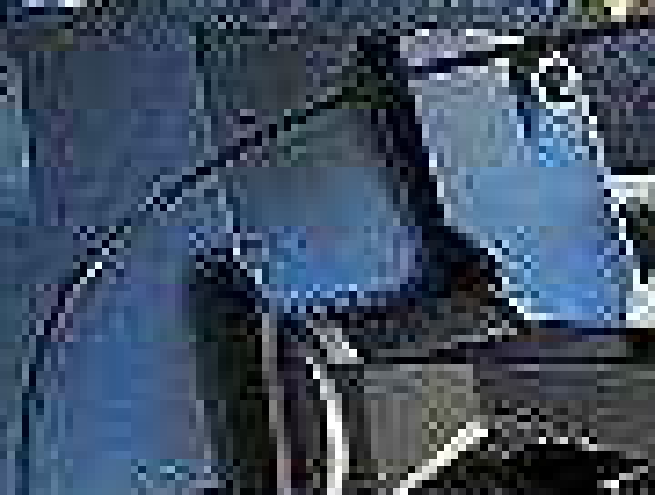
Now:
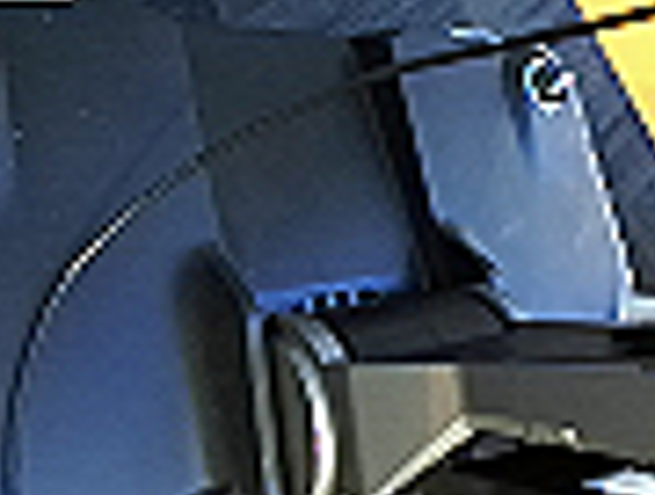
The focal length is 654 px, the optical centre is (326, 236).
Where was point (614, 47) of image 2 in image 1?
out of view
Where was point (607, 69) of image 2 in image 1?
out of view
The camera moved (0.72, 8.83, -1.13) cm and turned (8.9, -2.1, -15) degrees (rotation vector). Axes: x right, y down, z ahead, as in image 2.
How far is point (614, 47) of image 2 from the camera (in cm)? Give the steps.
In image 1: out of view, so can't triangulate
Depth by eye ≈ 120.5 cm
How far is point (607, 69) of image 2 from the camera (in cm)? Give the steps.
In image 1: out of view, so can't triangulate
Depth by eye ≈ 121.6 cm
